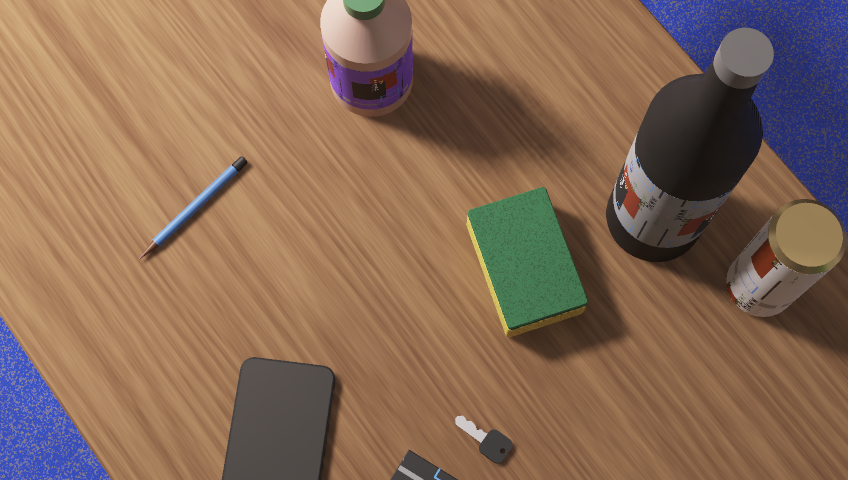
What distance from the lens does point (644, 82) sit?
1.04 m

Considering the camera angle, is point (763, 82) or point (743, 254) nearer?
point (743, 254)

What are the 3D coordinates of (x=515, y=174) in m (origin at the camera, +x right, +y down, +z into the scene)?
(0.073, -0.052, 1.017)

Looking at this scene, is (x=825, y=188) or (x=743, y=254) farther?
(x=825, y=188)

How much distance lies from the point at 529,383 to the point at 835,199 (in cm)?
93.0

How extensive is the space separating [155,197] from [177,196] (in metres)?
0.02

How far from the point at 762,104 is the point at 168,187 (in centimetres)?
103.7

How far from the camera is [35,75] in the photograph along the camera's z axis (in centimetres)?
104.2

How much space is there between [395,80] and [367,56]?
0.06 meters

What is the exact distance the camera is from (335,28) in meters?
0.93

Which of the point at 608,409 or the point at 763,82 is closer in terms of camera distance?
the point at 608,409

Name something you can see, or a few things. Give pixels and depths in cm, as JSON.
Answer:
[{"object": "can", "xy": [786, 257], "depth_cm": 85.9}, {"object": "sponge", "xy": [526, 262], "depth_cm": 96.2}]

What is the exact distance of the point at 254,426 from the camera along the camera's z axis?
37.47 inches

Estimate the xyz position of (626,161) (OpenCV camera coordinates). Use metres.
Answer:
(0.144, -0.056, 0.910)

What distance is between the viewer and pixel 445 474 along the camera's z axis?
2.893 ft

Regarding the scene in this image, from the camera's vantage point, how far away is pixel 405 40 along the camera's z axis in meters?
0.94

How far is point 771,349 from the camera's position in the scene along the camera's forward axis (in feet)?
3.21

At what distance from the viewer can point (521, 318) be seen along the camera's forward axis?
95.0 cm
